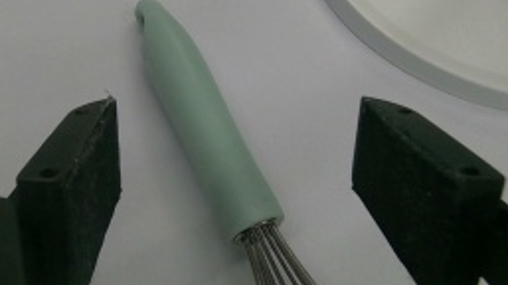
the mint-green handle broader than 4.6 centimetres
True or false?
false
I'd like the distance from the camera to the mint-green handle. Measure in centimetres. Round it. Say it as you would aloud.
fifteen centimetres
